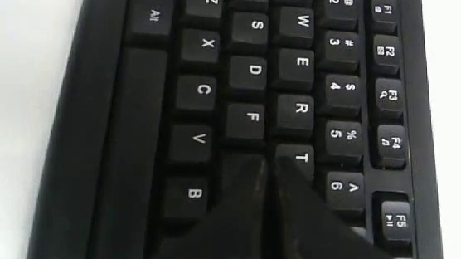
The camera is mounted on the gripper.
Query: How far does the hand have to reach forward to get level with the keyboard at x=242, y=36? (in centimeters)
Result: 6.0cm or so.
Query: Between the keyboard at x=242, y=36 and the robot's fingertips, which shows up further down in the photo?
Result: The robot's fingertips are further down in the photo.
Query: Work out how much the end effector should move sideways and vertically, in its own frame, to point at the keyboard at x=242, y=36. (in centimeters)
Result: Shift 1.0cm left and 3.8cm up.
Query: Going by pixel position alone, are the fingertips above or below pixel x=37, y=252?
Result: In the image, the fingertips are above pixel x=37, y=252.
